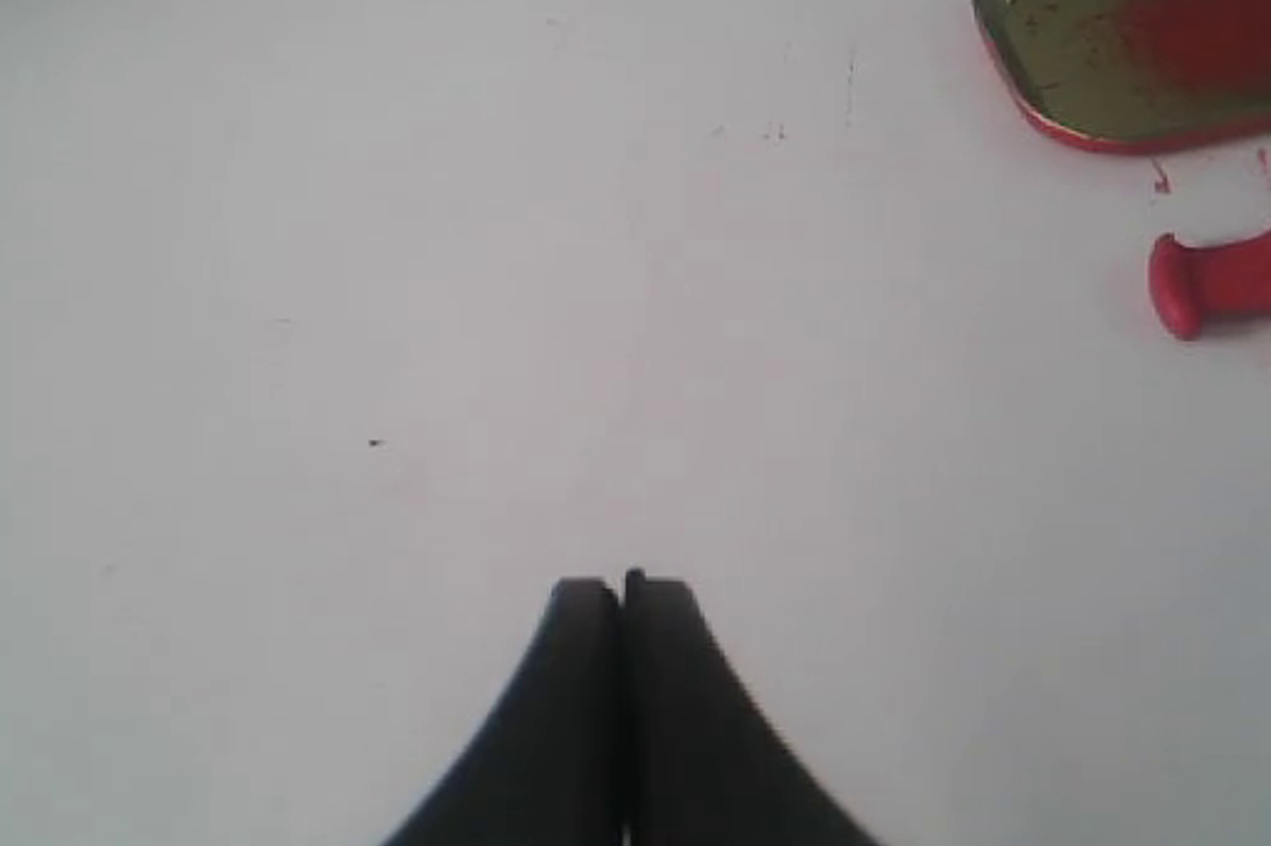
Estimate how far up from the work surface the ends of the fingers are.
around 13.5 centimeters

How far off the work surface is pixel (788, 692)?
around 0.0 centimeters

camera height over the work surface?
around 25.0 centimeters

